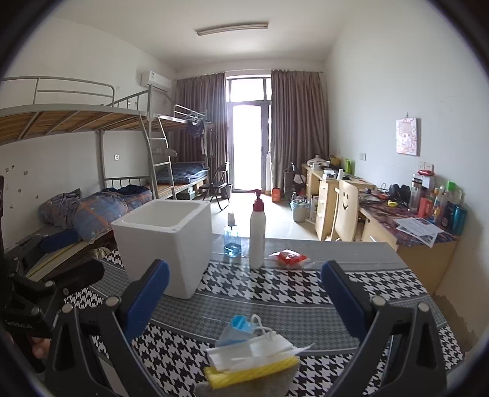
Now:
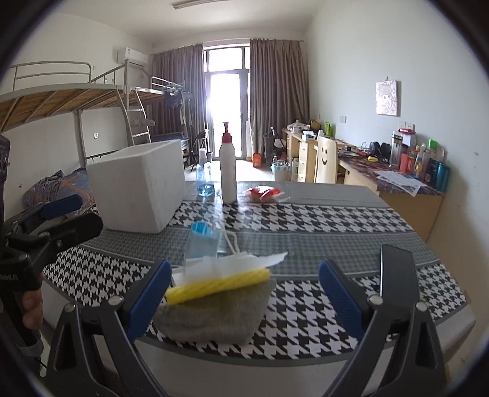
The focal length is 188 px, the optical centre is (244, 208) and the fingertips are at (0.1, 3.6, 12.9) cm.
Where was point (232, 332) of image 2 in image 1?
out of view
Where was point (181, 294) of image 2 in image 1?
[225, 382]
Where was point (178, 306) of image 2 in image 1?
[220, 389]
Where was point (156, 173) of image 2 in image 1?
[187, 245]
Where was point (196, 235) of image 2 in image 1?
[234, 330]
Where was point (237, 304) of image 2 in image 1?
[268, 383]
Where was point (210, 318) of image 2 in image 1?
[244, 393]
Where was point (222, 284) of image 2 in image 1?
[260, 373]
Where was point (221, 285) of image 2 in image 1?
[259, 374]
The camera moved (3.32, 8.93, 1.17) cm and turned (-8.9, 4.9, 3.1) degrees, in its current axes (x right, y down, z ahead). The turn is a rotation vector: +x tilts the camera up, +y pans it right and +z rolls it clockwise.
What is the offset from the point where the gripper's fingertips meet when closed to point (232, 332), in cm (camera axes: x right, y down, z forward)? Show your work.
Match in image 1: out of view, so can't triangulate
Estimated depth ≈ 15.4 cm
Right of the camera ≈ -1.2 cm
Down from the camera ≈ 12.1 cm
From the fingertips = (right, down, depth) - fingertips = (-1.2, 12.1, 15.4) - (0.1, 3.6, 12.9) = (-1.3, 8.5, 2.5) cm
Between the fingers? no
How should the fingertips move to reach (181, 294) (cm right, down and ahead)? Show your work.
Match in image 1: (225, 382)
Lens distortion: too large to triangulate
Estimated depth ≈ 15.8 cm
Right of the camera ≈ -6.1 cm
Down from the camera ≈ 8.2 cm
From the fingertips = (right, down, depth) - fingertips = (-6.1, 8.2, 15.8) - (0.1, 3.6, 12.9) = (-6.2, 4.6, 2.9) cm
Between the fingers? no
